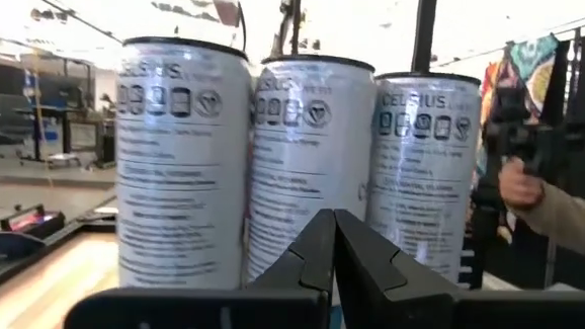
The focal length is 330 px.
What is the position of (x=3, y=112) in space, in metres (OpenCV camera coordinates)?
(-4.237, -0.757, 4.948)

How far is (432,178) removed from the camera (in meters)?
0.157

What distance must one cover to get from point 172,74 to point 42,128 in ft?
20.629

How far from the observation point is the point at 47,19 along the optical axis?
483.8 centimetres

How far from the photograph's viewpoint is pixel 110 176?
5.002m

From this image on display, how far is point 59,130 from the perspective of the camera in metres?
5.262

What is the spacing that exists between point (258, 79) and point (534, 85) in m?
2.642

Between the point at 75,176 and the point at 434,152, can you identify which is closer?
the point at 434,152

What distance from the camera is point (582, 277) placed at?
1.929 metres

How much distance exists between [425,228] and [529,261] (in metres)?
2.782

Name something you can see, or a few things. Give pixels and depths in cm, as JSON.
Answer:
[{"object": "white cans", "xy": [304, 165], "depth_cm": 14.2}]

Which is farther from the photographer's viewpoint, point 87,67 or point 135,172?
point 87,67

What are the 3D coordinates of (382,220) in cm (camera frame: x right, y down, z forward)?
(4.7, 2.9, 17.0)

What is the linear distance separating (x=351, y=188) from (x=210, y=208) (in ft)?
0.207

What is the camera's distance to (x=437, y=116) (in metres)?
0.152

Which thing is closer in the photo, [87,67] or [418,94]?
[418,94]

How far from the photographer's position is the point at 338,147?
141 millimetres

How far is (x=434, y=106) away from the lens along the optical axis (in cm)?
15.2
